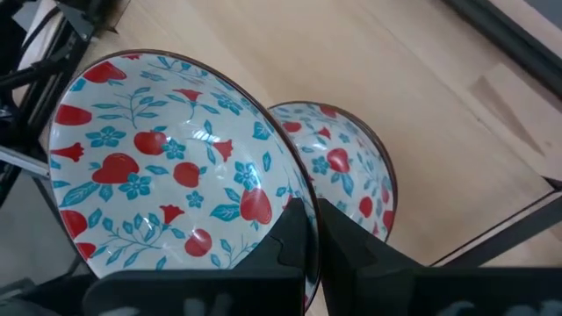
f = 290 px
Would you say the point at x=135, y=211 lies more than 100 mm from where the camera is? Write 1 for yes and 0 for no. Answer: 1
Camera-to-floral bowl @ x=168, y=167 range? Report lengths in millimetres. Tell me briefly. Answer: Depth: 148 mm.
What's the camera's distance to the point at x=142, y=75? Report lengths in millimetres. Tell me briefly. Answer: That's 118 mm.
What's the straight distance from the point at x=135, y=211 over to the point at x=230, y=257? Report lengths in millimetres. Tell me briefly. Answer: Approximately 55 mm.
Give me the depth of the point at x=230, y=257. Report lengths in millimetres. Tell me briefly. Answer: Depth: 140 mm.
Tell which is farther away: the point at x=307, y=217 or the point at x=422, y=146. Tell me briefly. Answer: Probably the point at x=422, y=146.
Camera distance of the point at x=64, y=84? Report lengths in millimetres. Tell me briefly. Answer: About 609 mm from the camera.
